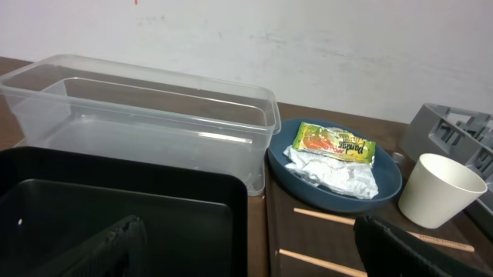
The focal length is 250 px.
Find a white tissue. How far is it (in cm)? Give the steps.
Location: (347, 176)
Edge pixels: (289, 163), (375, 184)
Apparent size = √((375 - 289)² + (184 - 163)²) = 89 px
Real size ≈ 12.7 cm
Depth = focal length × real size / apparent size = 250 × 12.7 / 89 = 35.7 cm
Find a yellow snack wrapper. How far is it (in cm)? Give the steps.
Location: (331, 141)
Edge pixels: (297, 134), (375, 152)
Apparent size = √((375 - 297)² + (152 - 134)²) = 80 px
Real size ≈ 13.2 cm
Depth = focal length × real size / apparent size = 250 × 13.2 / 80 = 41.2 cm
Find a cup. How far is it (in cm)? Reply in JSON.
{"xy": [444, 185], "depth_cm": 30.1}
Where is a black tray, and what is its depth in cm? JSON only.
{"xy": [71, 192], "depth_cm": 28.9}
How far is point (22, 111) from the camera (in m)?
0.281
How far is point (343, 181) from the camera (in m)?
0.366
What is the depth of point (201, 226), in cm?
28.4
